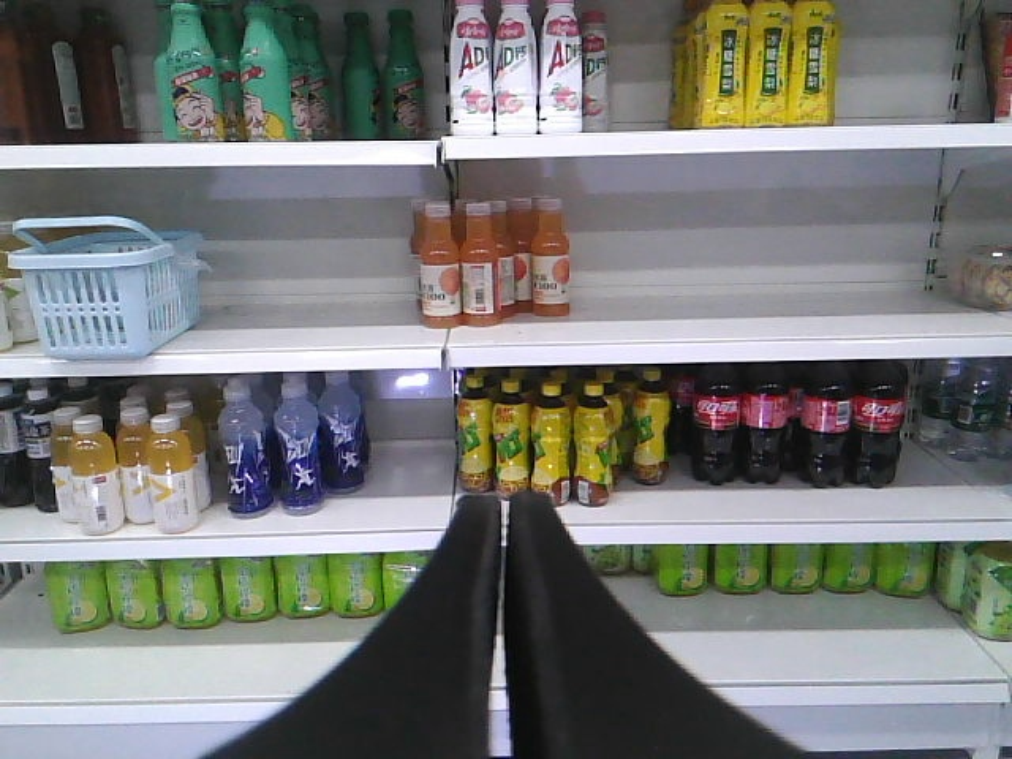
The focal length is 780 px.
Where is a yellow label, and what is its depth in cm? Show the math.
Position in the image: (756, 90)
Edges: (749, 62), (788, 64)
Size in the image = sqrt((788 - 749)^2 + (64 - 62)^2) = 39 px
True size: about 4.8 cm
Distance from the camera = focal length * true size / size in the image = 780 * 4.8 / 39 = 96.0 cm
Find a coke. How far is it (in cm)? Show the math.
Position in the image: (718, 391)
Edges: (694, 422), (736, 425)
Size in the image = sqrt((736 - 694)^2 + (425 - 422)^2) = 42 px
True size: about 5.9 cm
Distance from the camera = focal length * true size / size in the image = 780 * 5.9 / 42 = 109.6 cm
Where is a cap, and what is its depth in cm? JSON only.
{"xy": [86, 426], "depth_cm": 122.3}
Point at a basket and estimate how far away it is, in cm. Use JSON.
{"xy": [111, 293], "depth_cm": 109.7}
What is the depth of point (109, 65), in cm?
131.8
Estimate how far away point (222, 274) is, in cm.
148.7
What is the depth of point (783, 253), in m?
1.248
